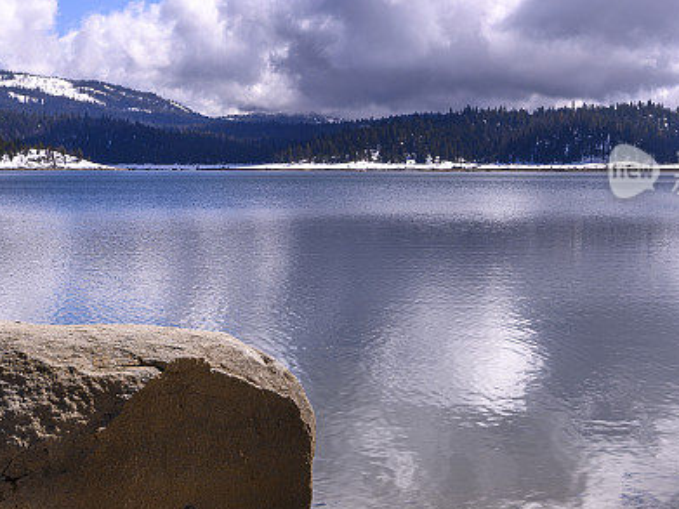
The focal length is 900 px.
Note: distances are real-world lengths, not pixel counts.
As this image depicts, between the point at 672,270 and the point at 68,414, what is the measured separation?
41.8 m

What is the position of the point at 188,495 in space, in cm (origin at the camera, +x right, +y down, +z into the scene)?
(-177, 279, 1070)

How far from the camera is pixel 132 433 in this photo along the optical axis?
33.9 ft

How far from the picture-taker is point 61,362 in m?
10.4

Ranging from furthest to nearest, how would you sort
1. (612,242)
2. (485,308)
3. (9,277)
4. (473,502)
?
(612,242) > (9,277) > (485,308) > (473,502)

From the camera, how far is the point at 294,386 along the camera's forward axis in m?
11.7

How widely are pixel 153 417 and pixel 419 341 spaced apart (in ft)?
56.5

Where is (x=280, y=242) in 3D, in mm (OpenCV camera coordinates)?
(-4005, -844, 60563)

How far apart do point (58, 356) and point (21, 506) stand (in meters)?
1.65

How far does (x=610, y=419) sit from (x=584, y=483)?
4.07m

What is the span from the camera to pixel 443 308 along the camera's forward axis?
33.5 metres

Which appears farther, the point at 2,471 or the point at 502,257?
the point at 502,257

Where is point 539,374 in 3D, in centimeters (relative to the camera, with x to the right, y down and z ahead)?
(499, 297, 2322)

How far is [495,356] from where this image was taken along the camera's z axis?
2518 centimetres

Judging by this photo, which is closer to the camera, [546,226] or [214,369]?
[214,369]

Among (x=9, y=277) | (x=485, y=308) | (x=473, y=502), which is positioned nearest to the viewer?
(x=473, y=502)

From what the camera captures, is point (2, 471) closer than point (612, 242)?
Yes

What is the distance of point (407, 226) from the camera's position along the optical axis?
75.4m

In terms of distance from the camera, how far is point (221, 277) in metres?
41.9

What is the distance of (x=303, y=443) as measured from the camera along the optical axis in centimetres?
1157

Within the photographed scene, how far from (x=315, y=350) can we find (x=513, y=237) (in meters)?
42.5

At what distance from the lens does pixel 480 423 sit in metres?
18.8

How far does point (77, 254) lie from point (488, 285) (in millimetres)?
23887
